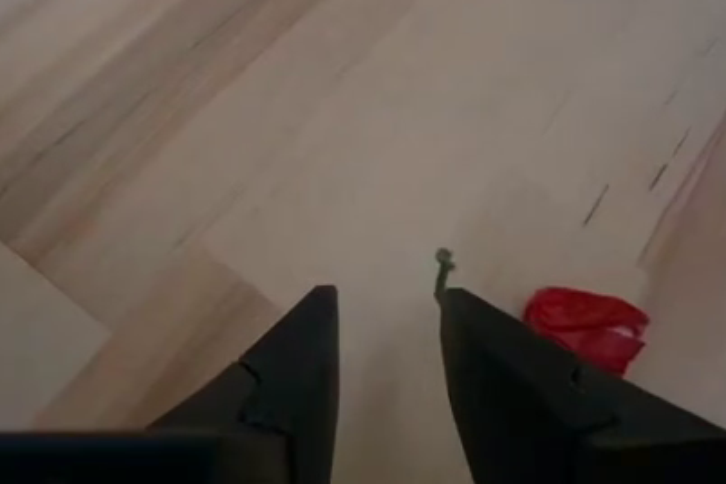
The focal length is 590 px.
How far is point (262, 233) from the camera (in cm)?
13.4
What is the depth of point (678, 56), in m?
0.175
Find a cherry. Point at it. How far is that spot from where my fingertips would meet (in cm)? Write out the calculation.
Where the fingertips would meet: pixel (390, 321), depth ≈ 11.0 cm
Cherry: pixel (586, 327), depth ≈ 12.6 cm
Ahead = object depth - fingertip depth = 12.6 - 11.0 = 1.6 cm
Right of the fingertips ≈ 4.4 cm
Down from the fingertips ≈ 0.4 cm
Distance = √(ahead² + right² + down²) = √(1.6² + 4.4² + 0.4²) = 4.7 cm
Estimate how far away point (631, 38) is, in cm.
17.4
